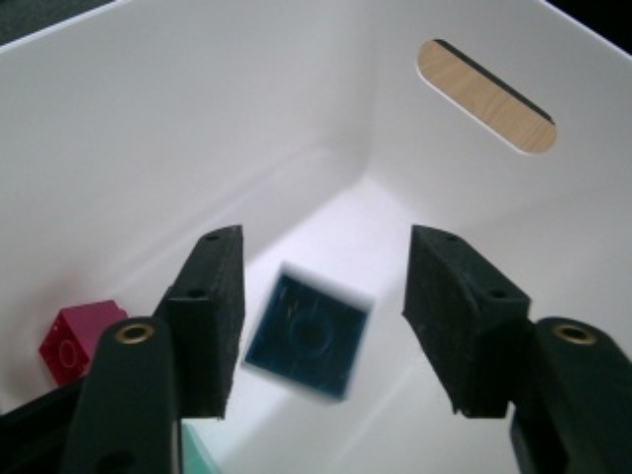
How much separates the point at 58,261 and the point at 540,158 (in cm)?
23.9

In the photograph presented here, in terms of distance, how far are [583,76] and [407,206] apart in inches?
5.00

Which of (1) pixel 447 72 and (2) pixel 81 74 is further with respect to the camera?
(1) pixel 447 72

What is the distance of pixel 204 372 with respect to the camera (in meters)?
0.07

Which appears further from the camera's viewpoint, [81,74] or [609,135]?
[609,135]

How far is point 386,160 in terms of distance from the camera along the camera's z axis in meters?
0.29

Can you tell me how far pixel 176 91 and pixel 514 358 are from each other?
0.16m

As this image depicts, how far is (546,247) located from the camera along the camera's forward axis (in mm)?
231

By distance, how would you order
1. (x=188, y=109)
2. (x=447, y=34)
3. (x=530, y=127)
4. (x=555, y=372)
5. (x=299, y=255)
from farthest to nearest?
1. (x=530, y=127)
2. (x=299, y=255)
3. (x=447, y=34)
4. (x=188, y=109)
5. (x=555, y=372)

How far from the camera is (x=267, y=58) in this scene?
0.21m

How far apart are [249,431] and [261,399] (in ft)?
0.05

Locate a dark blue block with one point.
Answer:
(307,334)

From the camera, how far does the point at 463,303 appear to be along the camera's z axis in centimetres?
7.8

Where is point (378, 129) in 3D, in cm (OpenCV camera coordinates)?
(3.9, -7.0, 28.1)

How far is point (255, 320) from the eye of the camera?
0.24 m

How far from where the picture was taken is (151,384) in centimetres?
5.7

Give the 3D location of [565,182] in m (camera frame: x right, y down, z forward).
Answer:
(0.122, -0.027, 0.220)

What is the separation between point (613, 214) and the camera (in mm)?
198
